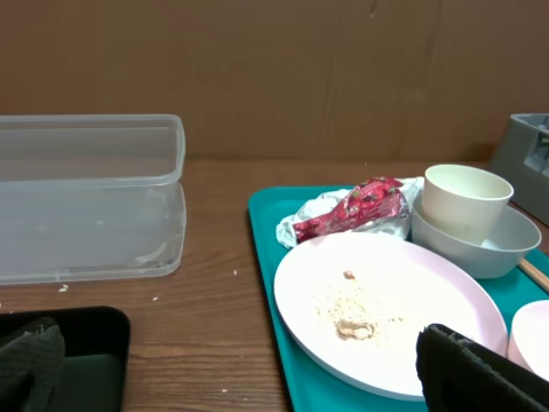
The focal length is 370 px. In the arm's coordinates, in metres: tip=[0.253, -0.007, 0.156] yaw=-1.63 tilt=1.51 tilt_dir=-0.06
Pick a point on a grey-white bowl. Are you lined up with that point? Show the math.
Grey-white bowl: pixel (488, 259)
Where the gripper would land if lowered vertically: below the image
Gap right in the image ≈ 0.242 m
Gap up in the image ≈ 0.216 m
Image right, in the arm's axes = (cos(yaw), sin(yaw)) = (cos(-1.63), sin(-1.63)) = (-0.059, -0.998)
Image up, in the arm's axes = (-sin(yaw), cos(yaw)) = (0.998, -0.059)
Move = gap right · image right + gap up · image up = 0.242 · (-0.059, -0.998) + 0.216 · (0.998, -0.059) = (0.201, -0.254) m
Target = tip + move = (0.253, -0.007) + (0.201, -0.254) = (0.454, -0.261) m
Length of the move = √(0.201² + (-0.254)²) = 0.324 m
Lined up (within 0.02 m)? 0.324 ≥ 0.02, so no
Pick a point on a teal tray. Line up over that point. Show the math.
Teal tray: pixel (321, 393)
Where the gripper would land if lowered vertically: below the image
Gap right in the image ≈ 0.066 m
Gap up in the image ≈ 0.097 m
Image right, in the arm's axes = (cos(yaw), sin(yaw)) = (cos(-1.63), sin(-1.63)) = (-0.059, -0.998)
Image up, in the arm's axes = (-sin(yaw), cos(yaw)) = (0.998, -0.059)
Move = gap right · image right + gap up · image up = 0.066 · (-0.059, -0.998) + 0.097 · (0.998, -0.059) = (0.093, -0.072) m
Target = tip + move = (0.253, -0.007) + (0.093, -0.072) = (0.346, -0.079) m
Length of the move = √(0.093² + (-0.072)²) = 0.118 m
Lined up to begin with (within 0.02 m)? 0.118 ≥ 0.02, so no
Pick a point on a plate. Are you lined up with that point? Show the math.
Plate: pixel (410, 276)
Where the gripper would land if lowered vertically: below the image
Gap right in the image ≈ 0.172 m
Gap up in the image ≈ 0.215 m
Image right, in the arm's axes = (cos(yaw), sin(yaw)) = (cos(-1.63), sin(-1.63)) = (-0.059, -0.998)
Image up, in the arm's axes = (-sin(yaw), cos(yaw)) = (0.998, -0.059)
Move = gap right · image right + gap up · image up = 0.172 · (-0.059, -0.998) + 0.215 · (0.998, -0.059) = (0.204, -0.184) m
Target = tip + move = (0.253, -0.007) + (0.204, -0.184) = (0.457, -0.191) m
Length of the move = √(0.204² + (-0.184)²) = 0.275 m
Lined up (within 0.02 m)? 0.275 ≥ 0.02, so no
